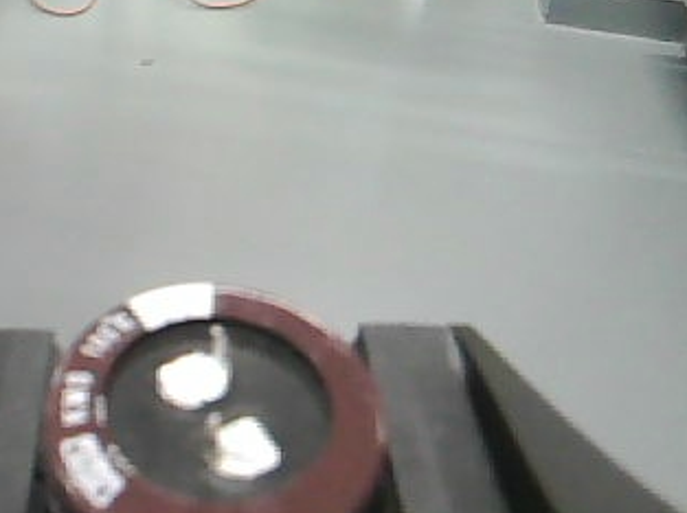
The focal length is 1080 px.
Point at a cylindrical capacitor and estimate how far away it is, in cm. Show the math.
Pixel: (216, 432)
Edge pixels: (49, 477), (378, 477)
Span in pixels = 378 − 49 = 329 px
Actual span ≈ 2.7 cm
Depth = focal length × actual span / span in pixels = 1080 × 2.7 / 329 = 8.9 cm
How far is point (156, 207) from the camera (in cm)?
195.8
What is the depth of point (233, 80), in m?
2.378
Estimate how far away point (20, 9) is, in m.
2.587
